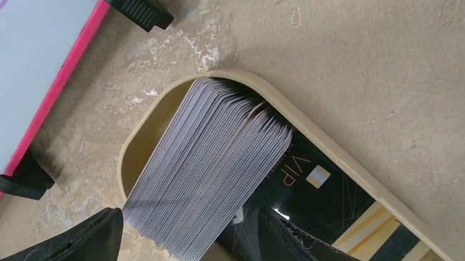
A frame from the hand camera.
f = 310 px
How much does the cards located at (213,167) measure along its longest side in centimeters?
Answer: 8.7 cm
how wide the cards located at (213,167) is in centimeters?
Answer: 4.7 cm
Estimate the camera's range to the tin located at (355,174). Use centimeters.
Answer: 13.8 cm
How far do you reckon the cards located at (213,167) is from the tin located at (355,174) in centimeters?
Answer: 6.5 cm
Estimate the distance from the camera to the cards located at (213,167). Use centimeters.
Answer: 13.5 cm
